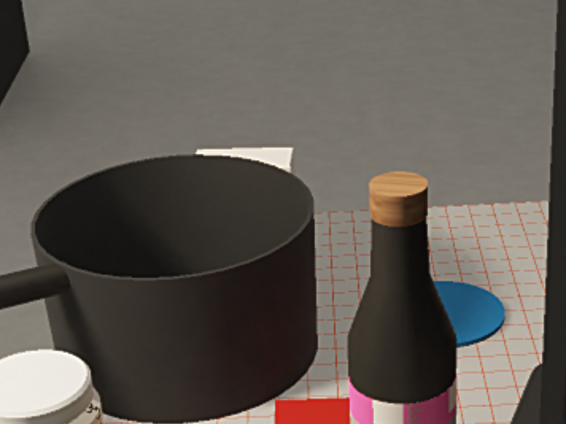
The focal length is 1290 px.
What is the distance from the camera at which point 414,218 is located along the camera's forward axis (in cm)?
65.7

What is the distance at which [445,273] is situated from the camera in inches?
41.26

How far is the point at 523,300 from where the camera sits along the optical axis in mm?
1002

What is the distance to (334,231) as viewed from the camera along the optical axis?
1.129 metres

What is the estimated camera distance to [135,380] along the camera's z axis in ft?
2.852

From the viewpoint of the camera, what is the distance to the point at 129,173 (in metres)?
1.002

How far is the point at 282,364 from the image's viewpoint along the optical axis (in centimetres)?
89.7
